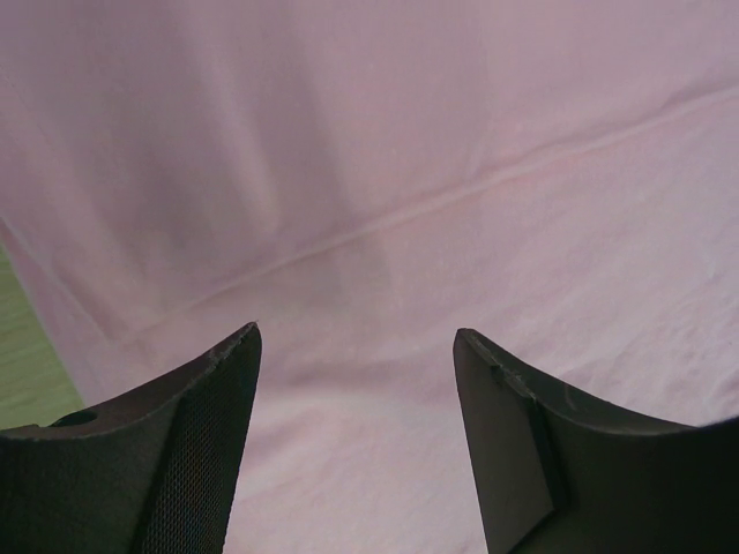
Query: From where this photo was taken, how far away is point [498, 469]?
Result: Around 104 mm.
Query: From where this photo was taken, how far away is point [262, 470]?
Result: Around 207 mm.
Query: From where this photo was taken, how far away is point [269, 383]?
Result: Around 194 mm.
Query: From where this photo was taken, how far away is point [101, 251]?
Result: Around 158 mm.
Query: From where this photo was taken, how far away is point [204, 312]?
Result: Around 176 mm.
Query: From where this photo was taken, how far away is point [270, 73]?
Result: Around 158 mm.
